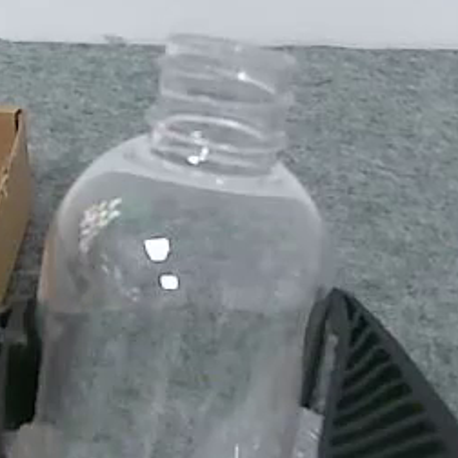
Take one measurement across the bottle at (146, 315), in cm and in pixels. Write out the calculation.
Physical size ≈ 4.1 cm
Endpoints: (39, 303), (305, 333)
Size in the image = √((305 - 39)² + (333 - 303)²) = 268 px
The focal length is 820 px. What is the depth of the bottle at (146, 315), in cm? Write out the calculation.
Distance = focal length × physical size / size in the image = 820 × 4.1 / 268 = 12.5 cm
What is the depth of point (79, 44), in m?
0.499
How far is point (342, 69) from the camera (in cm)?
48.8
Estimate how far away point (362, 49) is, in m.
0.507
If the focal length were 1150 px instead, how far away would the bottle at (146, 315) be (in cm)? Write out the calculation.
Distance = focal length × physical size / size in the image = 1150 × 4.1 / 268 = 17.6 cm
